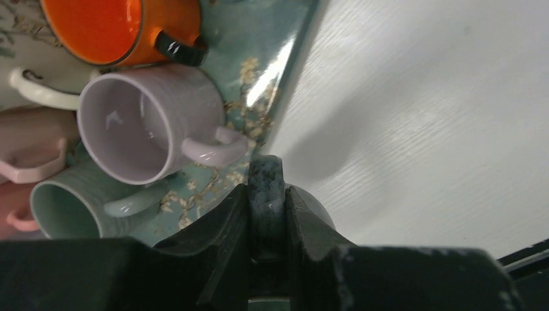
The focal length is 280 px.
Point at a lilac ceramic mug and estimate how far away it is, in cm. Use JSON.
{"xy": [168, 97], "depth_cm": 21.4}
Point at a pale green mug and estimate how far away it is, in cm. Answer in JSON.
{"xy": [85, 194], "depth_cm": 26.6}
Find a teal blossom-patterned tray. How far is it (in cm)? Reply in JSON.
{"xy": [254, 29], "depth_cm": 25.2}
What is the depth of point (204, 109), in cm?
24.8
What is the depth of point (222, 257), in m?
0.080
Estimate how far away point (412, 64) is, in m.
0.233
